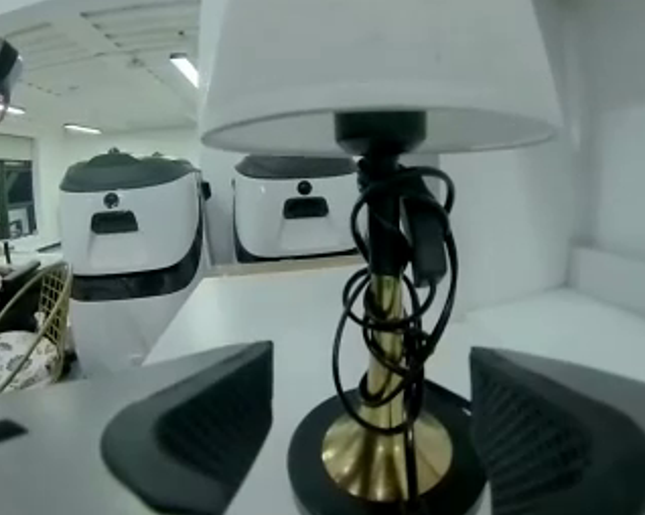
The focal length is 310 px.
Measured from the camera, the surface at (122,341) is 108.0 cm away.
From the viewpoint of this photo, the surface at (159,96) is 392.8 cm away.
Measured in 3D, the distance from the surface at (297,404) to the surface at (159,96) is 497.1 cm.
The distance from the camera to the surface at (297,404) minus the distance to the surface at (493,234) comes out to -7.1 cm.
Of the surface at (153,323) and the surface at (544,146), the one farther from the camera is the surface at (153,323).
